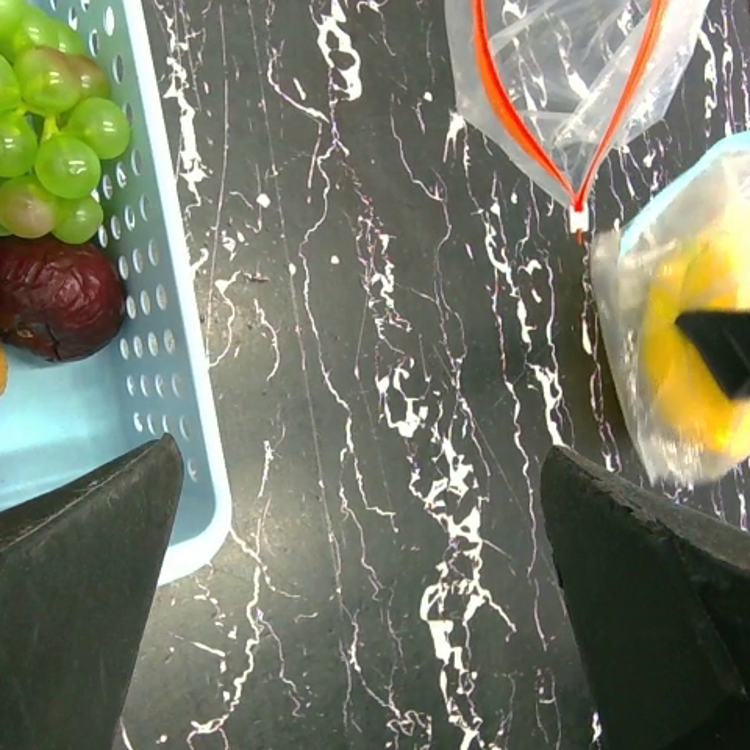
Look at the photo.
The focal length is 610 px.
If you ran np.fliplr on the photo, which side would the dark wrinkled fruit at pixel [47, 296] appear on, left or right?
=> right
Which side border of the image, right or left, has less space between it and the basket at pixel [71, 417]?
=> left
